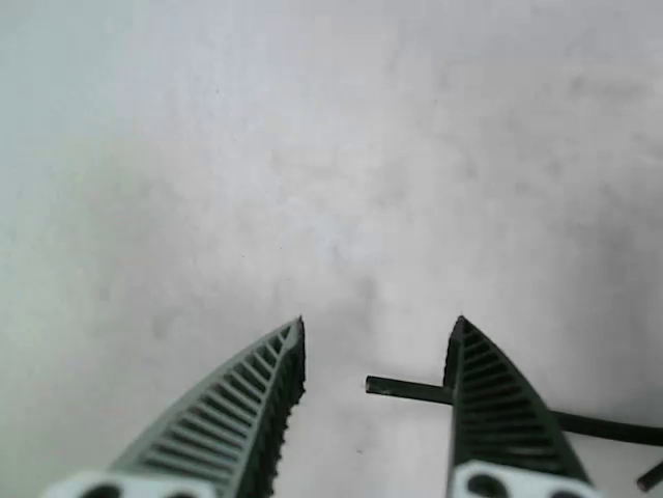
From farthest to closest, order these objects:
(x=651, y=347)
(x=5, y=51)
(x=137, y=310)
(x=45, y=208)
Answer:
(x=5, y=51)
(x=45, y=208)
(x=137, y=310)
(x=651, y=347)

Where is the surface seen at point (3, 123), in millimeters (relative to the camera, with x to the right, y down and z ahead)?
(-157, -60, 224)

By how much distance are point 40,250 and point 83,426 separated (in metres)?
0.077

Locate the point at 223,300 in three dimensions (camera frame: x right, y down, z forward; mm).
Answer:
(-41, 20, 178)

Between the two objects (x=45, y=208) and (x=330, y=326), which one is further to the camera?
(x=45, y=208)

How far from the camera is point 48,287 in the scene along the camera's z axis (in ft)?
0.647

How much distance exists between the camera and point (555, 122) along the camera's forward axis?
16.6 centimetres

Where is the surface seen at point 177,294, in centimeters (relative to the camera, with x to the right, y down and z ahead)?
(-6.0, 1.8, 18.3)

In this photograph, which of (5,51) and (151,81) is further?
(5,51)

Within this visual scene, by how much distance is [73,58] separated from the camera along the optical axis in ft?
0.734

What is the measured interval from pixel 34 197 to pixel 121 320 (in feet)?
0.245

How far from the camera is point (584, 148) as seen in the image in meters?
0.162

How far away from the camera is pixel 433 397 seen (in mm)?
148

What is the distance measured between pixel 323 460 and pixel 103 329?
0.101m

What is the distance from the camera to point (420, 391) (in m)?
0.148

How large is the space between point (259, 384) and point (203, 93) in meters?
0.143

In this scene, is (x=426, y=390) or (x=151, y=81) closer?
(x=426, y=390)

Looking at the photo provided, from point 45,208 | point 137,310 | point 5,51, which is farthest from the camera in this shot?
point 5,51

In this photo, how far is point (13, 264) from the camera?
0.669 feet

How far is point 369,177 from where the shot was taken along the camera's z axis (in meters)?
0.176

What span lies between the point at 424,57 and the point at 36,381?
0.200m

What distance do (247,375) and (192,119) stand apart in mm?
132

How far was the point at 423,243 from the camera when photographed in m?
0.166
